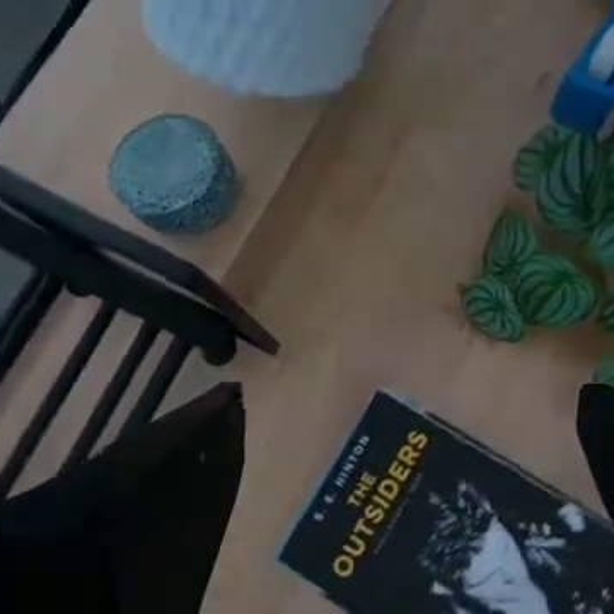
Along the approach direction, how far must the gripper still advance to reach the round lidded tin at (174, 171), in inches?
7.8 inches
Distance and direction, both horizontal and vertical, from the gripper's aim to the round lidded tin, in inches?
4.2 inches left and 1.0 inches up
